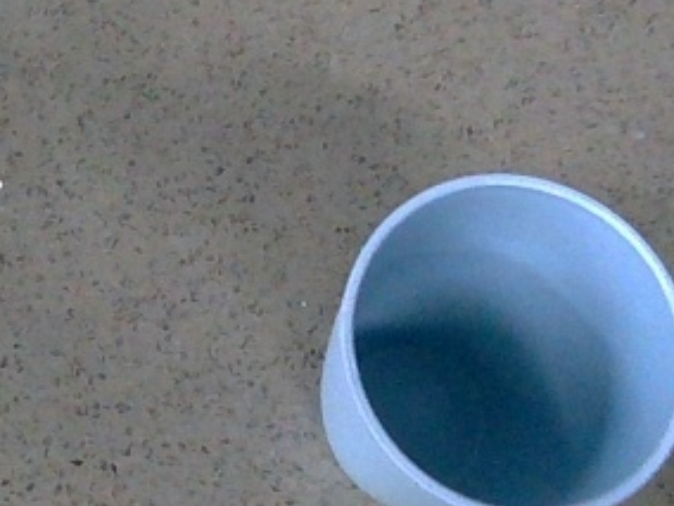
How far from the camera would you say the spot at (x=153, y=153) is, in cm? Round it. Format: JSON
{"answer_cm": 33}
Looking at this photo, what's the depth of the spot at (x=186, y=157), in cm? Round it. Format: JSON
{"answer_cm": 33}
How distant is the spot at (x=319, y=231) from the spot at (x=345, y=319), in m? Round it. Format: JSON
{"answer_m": 0.12}
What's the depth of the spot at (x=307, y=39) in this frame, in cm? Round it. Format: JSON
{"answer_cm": 35}
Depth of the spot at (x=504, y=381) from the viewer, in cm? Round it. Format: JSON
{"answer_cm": 30}
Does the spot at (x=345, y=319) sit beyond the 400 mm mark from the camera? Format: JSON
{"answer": false}
